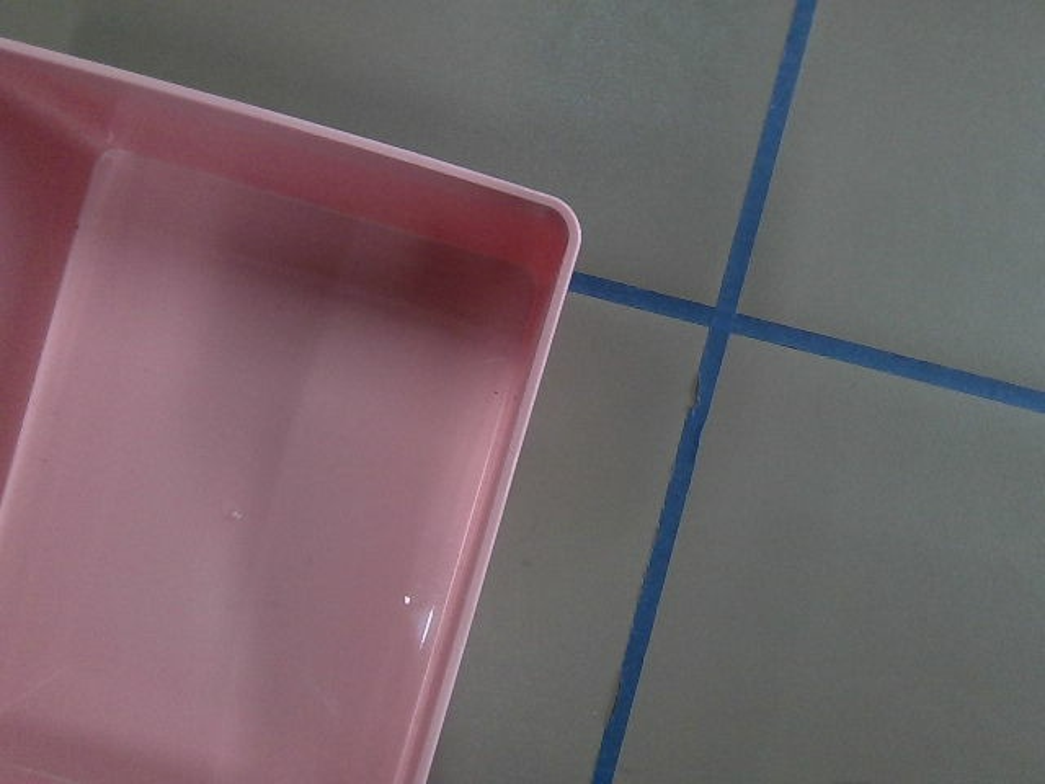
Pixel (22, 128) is 2.0 in above the table.
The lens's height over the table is 14.6 in.
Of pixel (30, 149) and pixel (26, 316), pixel (26, 316) is lower.
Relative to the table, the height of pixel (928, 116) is 0.0 in.
